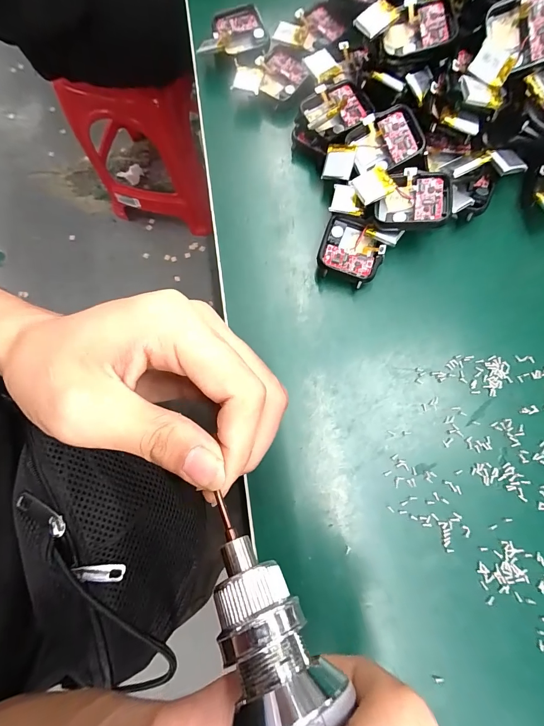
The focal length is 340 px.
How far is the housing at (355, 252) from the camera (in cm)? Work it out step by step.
Edges: (360, 219), (345, 279)
Physical size ≈ 3.9 cm
Size in the image = √((360 - 345)² + (279 - 219)²) = 62 px
Distance = focal length · physical size / size in the image = 340 · 3.9 / 62 = 21.4 cm
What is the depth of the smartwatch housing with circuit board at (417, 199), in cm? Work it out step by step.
Edges: (372, 207), (452, 207)
Physical size ≈ 4.8 cm
Size in the image = 452 - 372 = 80 px
Distance = focal length · physical size / size in the image = 340 · 4.8 / 80 = 20.4 cm
